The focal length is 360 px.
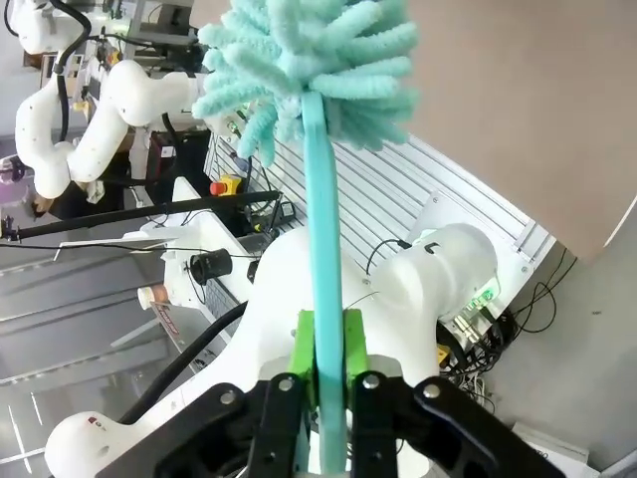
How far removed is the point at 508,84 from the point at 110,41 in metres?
2.487

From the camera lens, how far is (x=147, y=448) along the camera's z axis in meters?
0.076

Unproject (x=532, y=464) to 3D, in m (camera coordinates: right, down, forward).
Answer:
(0.053, 0.054, 0.065)

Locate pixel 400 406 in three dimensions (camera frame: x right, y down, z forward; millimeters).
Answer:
(24, 47, 95)

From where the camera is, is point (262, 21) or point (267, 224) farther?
point (267, 224)

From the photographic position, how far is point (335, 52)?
111mm

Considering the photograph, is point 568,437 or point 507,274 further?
point 568,437

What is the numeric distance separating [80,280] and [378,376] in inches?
159.14

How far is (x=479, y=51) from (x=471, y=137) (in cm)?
12.6

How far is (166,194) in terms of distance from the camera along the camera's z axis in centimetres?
237.2

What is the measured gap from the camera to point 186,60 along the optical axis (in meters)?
2.185

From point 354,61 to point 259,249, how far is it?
914 mm

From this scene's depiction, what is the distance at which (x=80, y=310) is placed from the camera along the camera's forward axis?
3009mm

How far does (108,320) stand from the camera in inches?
123.83

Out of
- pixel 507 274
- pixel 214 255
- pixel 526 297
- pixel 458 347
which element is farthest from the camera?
pixel 526 297

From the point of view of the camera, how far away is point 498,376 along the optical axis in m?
1.344

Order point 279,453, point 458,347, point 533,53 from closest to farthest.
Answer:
point 279,453 → point 533,53 → point 458,347

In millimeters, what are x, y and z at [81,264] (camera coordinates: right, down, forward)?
(-2596, 207, 3341)

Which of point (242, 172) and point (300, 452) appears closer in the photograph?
point (300, 452)

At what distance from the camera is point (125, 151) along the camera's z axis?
276.9 cm

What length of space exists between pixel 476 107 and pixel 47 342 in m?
3.678

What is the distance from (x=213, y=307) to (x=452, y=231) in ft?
2.744

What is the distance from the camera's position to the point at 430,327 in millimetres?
410
